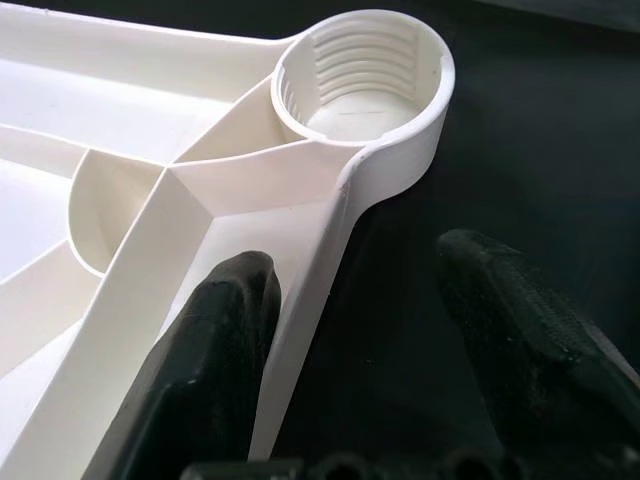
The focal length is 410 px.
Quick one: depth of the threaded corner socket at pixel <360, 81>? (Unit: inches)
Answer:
~6.4in
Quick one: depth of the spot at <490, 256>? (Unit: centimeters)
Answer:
~7.9cm
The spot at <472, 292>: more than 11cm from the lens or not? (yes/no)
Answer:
no
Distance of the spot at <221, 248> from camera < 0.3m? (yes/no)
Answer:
yes
